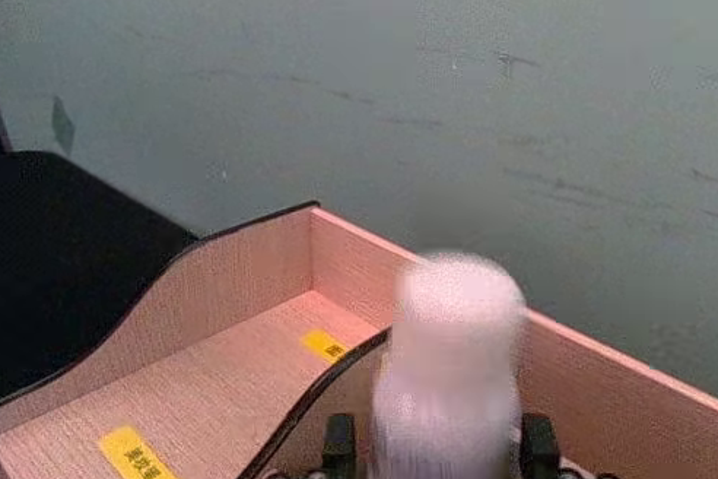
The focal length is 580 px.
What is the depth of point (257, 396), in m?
0.266
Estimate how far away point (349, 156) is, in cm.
40.4
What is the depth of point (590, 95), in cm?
28.1
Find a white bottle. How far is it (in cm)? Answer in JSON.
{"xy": [447, 399], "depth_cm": 15.1}
